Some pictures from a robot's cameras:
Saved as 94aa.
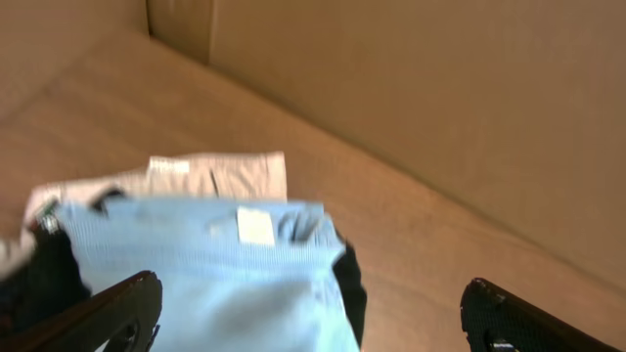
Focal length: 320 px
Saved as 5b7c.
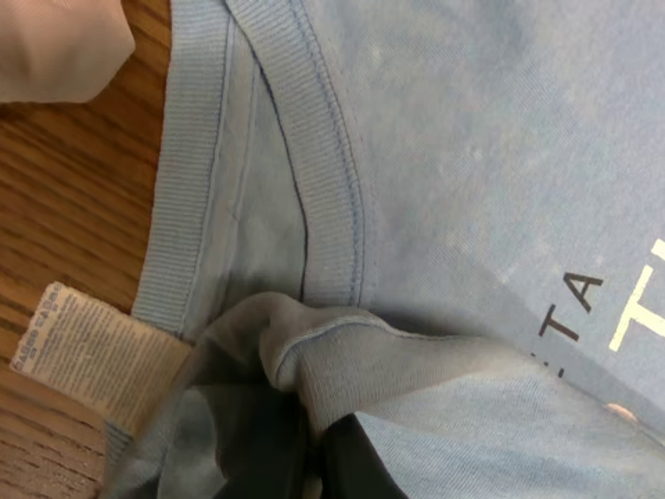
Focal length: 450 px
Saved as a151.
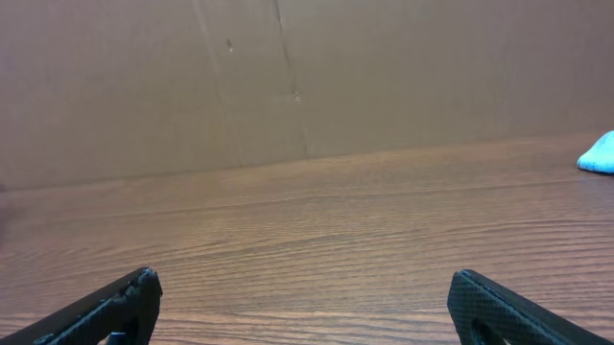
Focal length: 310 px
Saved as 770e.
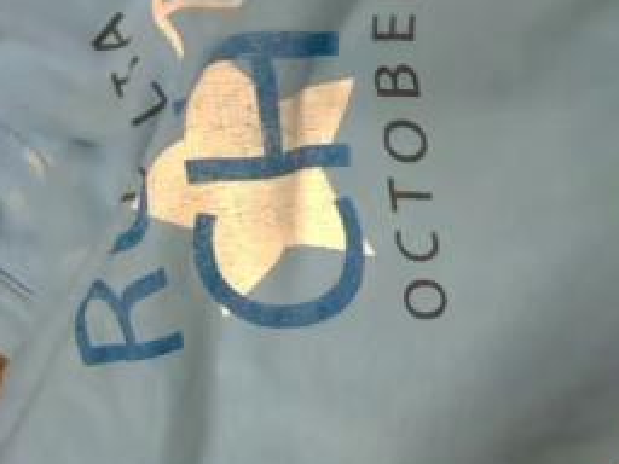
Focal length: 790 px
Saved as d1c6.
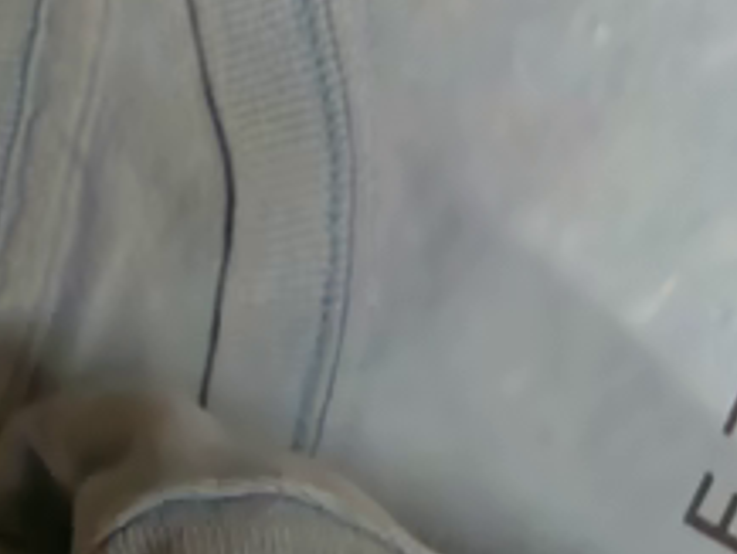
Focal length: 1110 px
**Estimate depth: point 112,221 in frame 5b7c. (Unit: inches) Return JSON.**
{"answer_in": 4.8}

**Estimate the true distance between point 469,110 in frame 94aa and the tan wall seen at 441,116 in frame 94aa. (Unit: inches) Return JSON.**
{"answer_in": 1.3}

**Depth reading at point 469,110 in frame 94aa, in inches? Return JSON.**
{"answer_in": 14.4}

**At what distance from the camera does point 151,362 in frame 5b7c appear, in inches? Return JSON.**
{"answer_in": 4.9}

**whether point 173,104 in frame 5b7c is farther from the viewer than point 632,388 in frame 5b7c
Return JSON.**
{"answer": false}

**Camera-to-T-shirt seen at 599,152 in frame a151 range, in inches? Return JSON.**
{"answer_in": 16.9}

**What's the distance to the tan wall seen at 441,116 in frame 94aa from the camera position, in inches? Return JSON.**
{"answer_in": 15.2}

